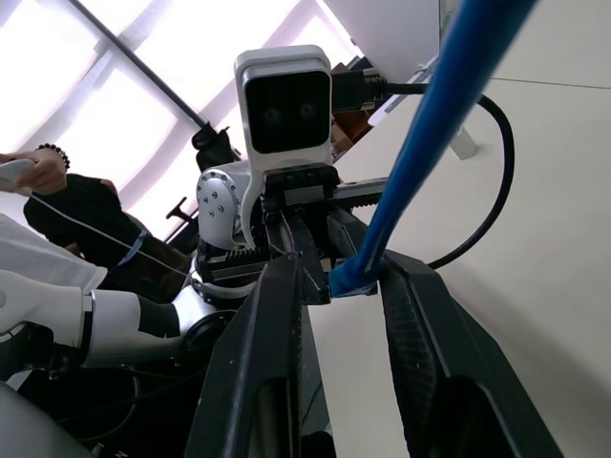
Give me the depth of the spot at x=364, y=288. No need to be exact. 9 cm.
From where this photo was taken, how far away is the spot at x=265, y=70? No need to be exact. 17 cm.
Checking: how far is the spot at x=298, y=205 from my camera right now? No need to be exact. 18 cm.
